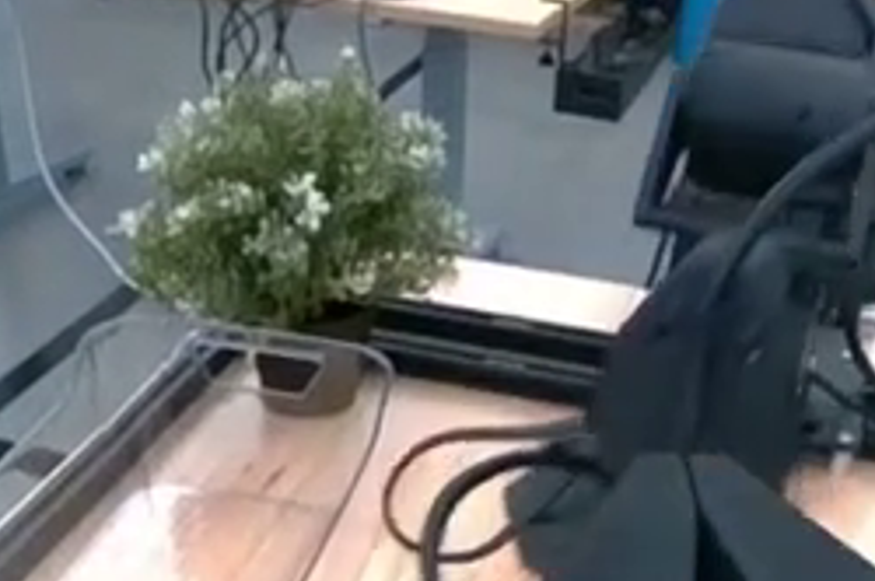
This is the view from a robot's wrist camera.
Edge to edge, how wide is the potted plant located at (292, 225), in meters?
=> 0.18 meters.
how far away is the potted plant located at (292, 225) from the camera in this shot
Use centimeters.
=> 62 centimeters.
